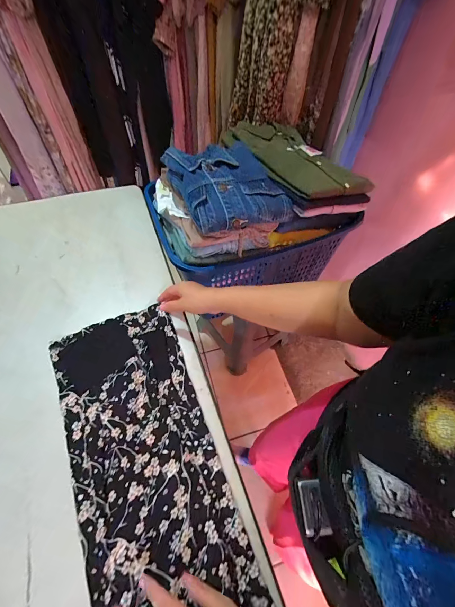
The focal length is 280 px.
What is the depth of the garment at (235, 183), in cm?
64.0
